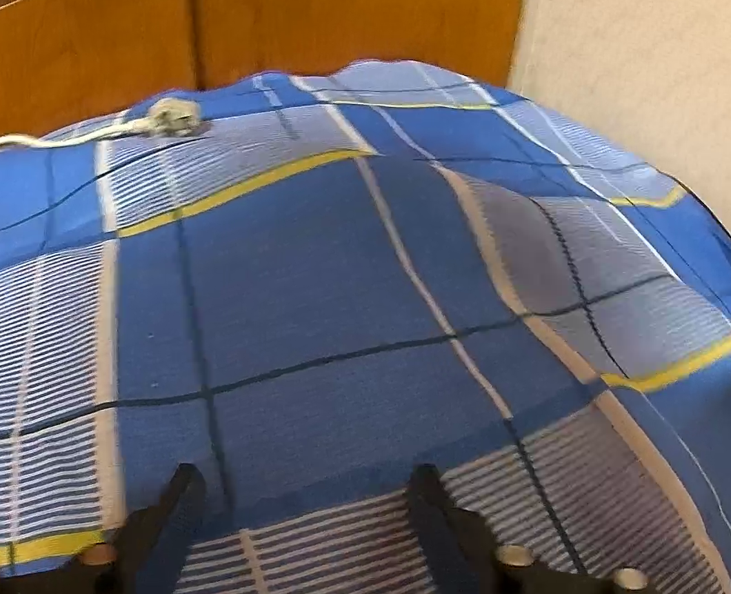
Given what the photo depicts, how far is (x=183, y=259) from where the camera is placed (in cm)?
18.1

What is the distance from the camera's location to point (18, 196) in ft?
0.669

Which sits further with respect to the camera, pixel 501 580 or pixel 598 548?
pixel 598 548

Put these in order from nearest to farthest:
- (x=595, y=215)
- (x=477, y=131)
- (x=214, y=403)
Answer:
1. (x=214, y=403)
2. (x=595, y=215)
3. (x=477, y=131)

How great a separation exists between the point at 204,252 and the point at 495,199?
142 mm

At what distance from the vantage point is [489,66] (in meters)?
0.494

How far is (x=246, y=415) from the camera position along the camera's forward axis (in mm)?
131

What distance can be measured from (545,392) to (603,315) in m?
0.065

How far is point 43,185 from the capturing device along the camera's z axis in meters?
0.206

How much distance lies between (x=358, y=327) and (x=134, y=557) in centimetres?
11.8

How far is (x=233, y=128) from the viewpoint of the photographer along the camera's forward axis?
11.43 inches

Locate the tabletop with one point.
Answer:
[327, 304]

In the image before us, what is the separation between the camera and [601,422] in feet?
0.447

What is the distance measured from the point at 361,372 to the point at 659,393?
0.144 meters

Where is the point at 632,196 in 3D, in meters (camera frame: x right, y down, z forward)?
(0.234, -0.094, 0.312)

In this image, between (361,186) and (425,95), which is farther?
(425,95)

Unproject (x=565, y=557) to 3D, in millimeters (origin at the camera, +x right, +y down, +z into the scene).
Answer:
(68, 79, 106)

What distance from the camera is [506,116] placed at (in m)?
0.374
